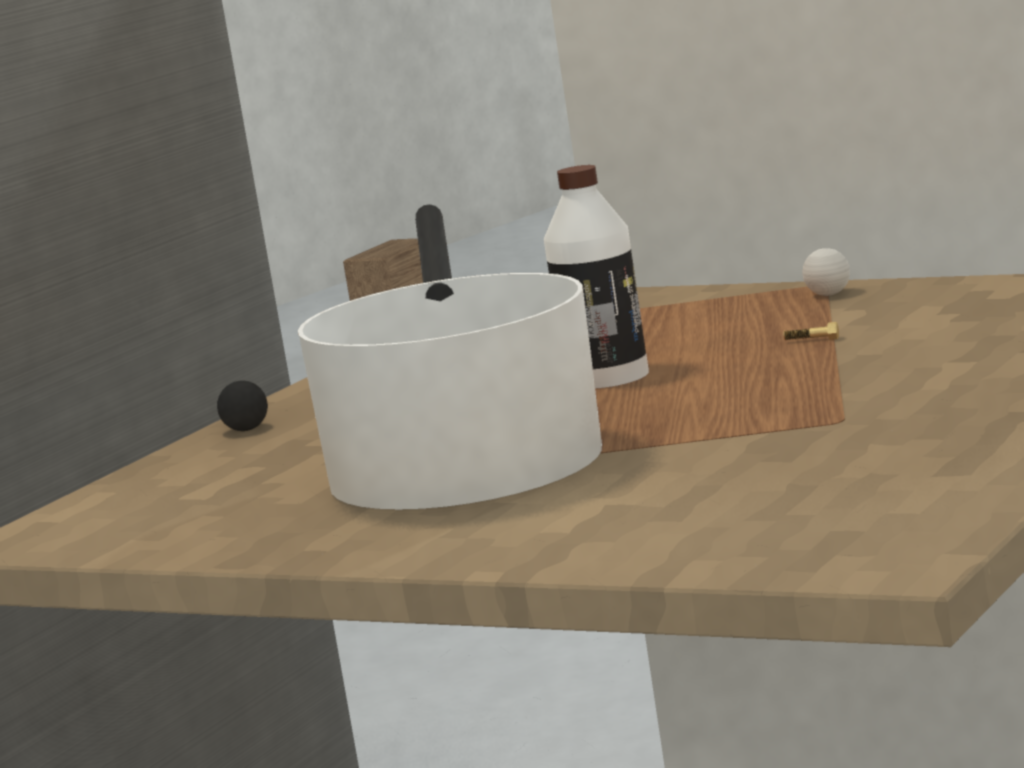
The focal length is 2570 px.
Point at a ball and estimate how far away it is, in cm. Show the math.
Location: (242, 405)
Edge pixels: (217, 405), (267, 405)
Span in pixels = 267 - 217 = 50 px
Actual span ≈ 3.9 cm
Depth = focal length * actual span / span in pixels = 2570 * 3.9 / 50 = 200.5 cm
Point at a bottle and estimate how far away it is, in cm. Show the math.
Location: (602, 272)
Edge pixels: (576, 166), (608, 386)
Span in pixels = sqrt((608 - 576)^2 + (386 - 166)^2) = 222 px
Actual span ≈ 17.0 cm
Depth = focal length * actual span / span in pixels = 2570 * 17.0 / 222 = 196.8 cm
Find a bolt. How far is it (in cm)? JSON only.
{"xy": [814, 332], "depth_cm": 201.2}
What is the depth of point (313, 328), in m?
1.819
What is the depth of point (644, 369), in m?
1.989
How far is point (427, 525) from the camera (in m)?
1.687
